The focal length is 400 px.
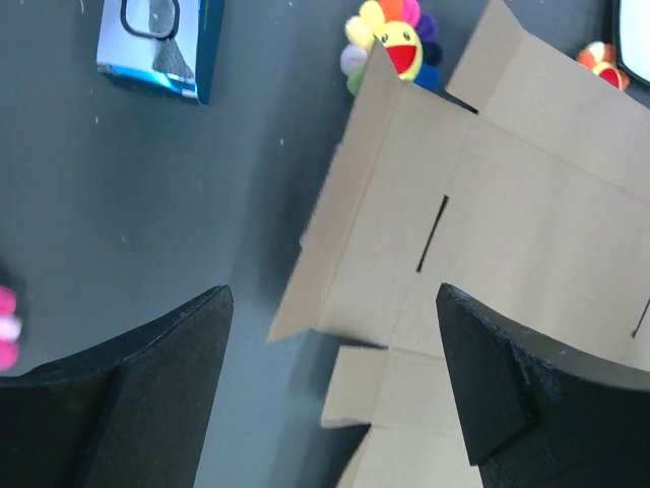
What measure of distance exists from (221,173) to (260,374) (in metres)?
0.136

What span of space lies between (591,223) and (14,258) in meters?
0.426

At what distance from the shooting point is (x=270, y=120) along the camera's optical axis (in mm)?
248

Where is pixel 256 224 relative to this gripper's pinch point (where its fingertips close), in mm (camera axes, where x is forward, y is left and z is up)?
(105, 48, 32)

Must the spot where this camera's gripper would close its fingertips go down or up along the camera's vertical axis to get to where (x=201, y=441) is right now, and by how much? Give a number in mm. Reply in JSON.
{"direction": "down", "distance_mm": 40}

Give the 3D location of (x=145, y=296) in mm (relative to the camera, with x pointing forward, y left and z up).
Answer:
(239, 112, -31)

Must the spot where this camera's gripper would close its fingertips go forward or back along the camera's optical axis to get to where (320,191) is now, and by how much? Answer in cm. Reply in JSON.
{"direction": "forward", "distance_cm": 11.6}

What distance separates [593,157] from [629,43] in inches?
3.43

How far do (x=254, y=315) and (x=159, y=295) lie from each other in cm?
6.0

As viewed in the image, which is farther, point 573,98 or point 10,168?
point 573,98

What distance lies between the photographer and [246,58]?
0.239 metres

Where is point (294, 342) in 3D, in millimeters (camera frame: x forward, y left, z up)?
(274, 25, -67)

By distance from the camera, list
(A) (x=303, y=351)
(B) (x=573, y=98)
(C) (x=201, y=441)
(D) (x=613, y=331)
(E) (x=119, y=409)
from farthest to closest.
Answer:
(D) (x=613, y=331)
(B) (x=573, y=98)
(A) (x=303, y=351)
(C) (x=201, y=441)
(E) (x=119, y=409)

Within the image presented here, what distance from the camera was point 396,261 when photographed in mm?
291

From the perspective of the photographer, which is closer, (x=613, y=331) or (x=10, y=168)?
(x=10, y=168)

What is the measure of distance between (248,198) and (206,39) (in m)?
0.091

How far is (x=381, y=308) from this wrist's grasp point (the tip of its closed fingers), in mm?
150

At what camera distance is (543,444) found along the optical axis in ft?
0.241

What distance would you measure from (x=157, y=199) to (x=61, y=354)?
10.5 centimetres

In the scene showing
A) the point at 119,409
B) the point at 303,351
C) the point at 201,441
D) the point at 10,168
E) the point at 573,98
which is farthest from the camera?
the point at 573,98

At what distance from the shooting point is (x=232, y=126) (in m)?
0.242

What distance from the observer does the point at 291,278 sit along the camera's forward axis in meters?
0.217

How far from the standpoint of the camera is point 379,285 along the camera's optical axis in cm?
28.9

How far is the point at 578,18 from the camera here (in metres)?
0.313

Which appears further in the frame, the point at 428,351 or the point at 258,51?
the point at 428,351

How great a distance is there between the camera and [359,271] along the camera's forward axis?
0.282 metres

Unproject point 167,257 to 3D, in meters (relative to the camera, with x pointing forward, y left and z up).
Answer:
(0.240, 0.099, -0.008)
